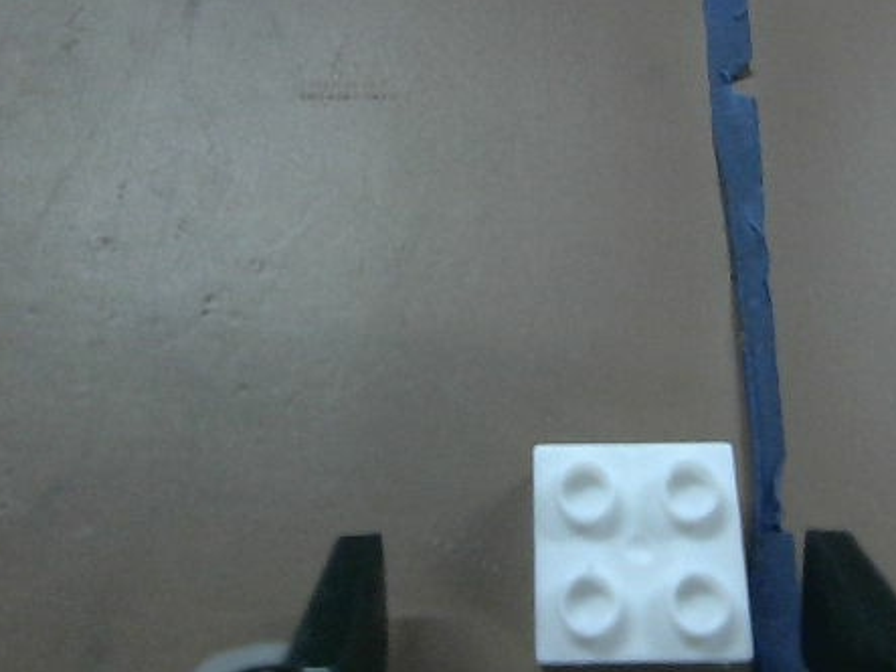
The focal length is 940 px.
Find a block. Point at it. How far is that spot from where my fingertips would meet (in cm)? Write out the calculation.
Where the fingertips would meet: at (593, 582), depth ≈ 16.0 cm
Block: at (642, 569), depth ≈ 14.0 cm
Ahead = object depth - fingertip depth = 14.0 - 16.0 = -2.0 cm
Right of the fingertips ≈ 0.6 cm
Down from the fingertips ≈ -0.9 cm
Straight-line distance = √(ahead² + right² + down²) = √((-2.0)² + 0.6² + (-0.9)²) = 2.3 cm
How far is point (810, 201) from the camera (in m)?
0.192
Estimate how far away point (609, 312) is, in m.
0.181
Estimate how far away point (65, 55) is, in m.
0.205
